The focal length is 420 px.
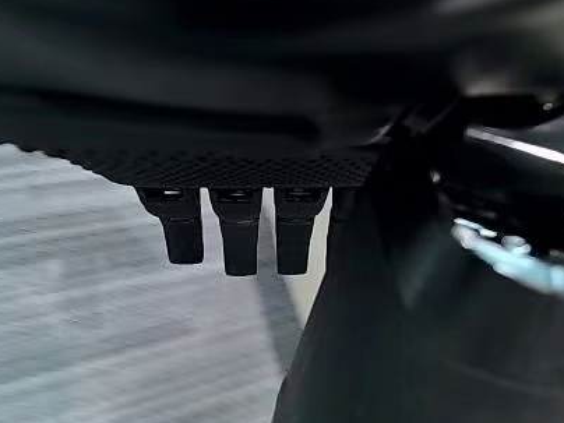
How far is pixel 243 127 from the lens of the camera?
0.207 feet

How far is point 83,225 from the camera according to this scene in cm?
59.8

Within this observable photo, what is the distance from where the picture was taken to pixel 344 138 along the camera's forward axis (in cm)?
6.8

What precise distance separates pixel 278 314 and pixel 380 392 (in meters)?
0.57

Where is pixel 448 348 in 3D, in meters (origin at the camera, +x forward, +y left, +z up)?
(0.062, -0.025, -0.020)

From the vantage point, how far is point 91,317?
55.9 centimetres

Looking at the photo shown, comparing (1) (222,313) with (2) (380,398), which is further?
(1) (222,313)

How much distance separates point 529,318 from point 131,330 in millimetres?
580

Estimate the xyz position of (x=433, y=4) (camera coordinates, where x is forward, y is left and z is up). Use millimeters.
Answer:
(47, -16, 22)

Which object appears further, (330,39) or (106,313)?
(106,313)

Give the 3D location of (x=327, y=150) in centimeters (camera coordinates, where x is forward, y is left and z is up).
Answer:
(7.2, -0.8, 1.0)

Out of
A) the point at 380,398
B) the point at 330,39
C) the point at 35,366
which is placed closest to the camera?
the point at 330,39

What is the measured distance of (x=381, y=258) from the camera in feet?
0.22

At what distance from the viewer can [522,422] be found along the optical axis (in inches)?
2.51

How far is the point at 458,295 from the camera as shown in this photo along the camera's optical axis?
6.0cm

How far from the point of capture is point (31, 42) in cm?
5.0

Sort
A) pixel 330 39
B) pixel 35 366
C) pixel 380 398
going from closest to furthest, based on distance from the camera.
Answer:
pixel 330 39
pixel 380 398
pixel 35 366

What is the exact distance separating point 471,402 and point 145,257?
1.925ft

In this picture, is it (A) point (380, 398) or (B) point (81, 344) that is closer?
(A) point (380, 398)

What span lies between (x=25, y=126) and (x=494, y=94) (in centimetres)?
6.7

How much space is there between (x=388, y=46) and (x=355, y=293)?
40 millimetres

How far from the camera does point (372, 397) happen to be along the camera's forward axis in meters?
0.07

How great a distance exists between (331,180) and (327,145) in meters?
0.02
